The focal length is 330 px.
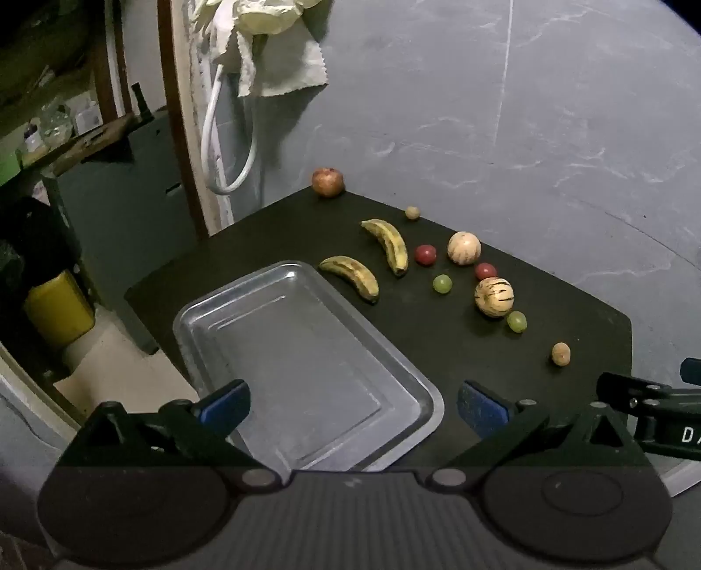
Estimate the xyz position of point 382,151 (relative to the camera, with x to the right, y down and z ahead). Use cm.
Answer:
(5.4, -28.7, 56.5)

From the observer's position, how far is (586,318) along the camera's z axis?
1.345 ft

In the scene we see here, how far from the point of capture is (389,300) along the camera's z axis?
1.424 ft

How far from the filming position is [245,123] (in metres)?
0.72

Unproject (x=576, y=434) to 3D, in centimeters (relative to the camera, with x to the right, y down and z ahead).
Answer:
(6.1, 3.6, 6.8)

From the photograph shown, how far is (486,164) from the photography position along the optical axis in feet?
1.51

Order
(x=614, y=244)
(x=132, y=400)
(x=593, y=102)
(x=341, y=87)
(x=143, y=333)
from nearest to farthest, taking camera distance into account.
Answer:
(x=593, y=102) → (x=614, y=244) → (x=341, y=87) → (x=132, y=400) → (x=143, y=333)

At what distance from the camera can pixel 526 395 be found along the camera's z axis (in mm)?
325

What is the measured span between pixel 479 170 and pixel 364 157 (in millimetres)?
234

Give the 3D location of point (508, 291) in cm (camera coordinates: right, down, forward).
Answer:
(19.6, -1.5, 38.0)

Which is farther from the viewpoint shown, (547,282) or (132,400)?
(132,400)

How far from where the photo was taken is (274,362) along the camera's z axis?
357mm

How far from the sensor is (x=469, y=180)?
1.628 ft

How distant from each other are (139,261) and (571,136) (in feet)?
4.32

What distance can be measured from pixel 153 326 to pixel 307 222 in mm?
325

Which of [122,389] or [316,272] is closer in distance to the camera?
[316,272]

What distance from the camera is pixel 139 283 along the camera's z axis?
0.45m

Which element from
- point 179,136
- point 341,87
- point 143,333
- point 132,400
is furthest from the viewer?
point 143,333

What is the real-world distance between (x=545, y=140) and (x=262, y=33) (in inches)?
19.92

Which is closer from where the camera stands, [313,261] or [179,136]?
[313,261]

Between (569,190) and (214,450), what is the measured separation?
530mm

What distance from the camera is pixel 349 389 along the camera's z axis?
335 millimetres

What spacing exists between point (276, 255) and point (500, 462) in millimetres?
479
